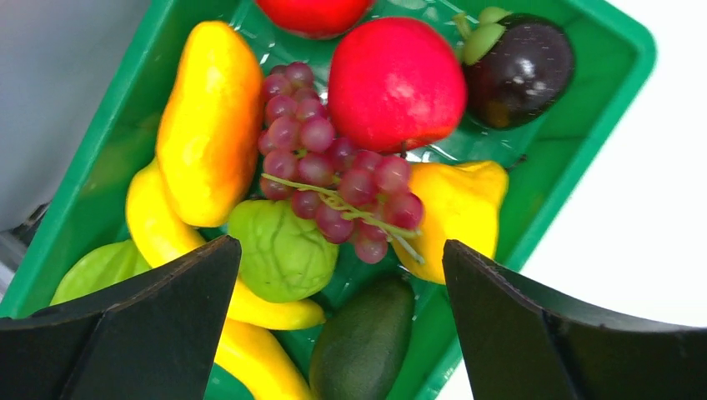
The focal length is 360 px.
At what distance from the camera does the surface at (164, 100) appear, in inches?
Depth: 8.6 inches.
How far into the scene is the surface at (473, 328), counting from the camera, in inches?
Roughly 4.4 inches.
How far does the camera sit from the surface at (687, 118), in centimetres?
Roughly 25.1 centimetres from the viewpoint.
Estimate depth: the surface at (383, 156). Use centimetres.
I'd say 19.5 centimetres.
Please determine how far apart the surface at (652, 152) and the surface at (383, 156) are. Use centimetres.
Around 20.7 centimetres, point to point.
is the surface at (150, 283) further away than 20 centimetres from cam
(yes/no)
No.
